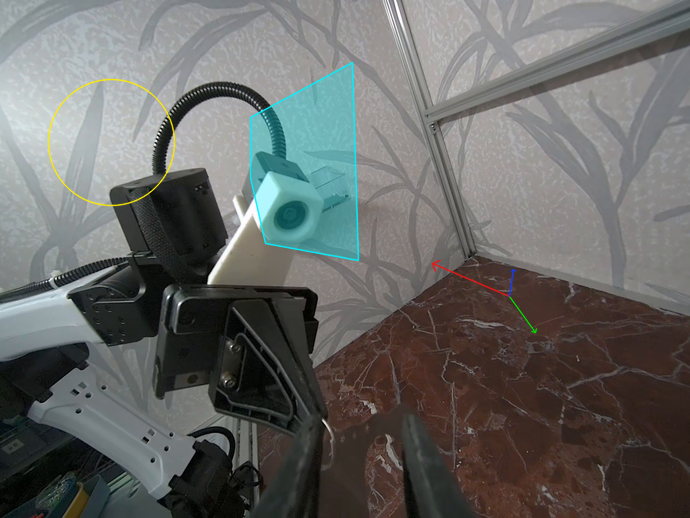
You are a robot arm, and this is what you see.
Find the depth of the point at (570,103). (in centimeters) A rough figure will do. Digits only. 47
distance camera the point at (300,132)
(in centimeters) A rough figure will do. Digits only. 71
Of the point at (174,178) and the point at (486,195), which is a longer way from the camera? point at (486,195)
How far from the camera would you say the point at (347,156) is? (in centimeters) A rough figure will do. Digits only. 75
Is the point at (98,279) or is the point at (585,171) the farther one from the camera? point at (585,171)
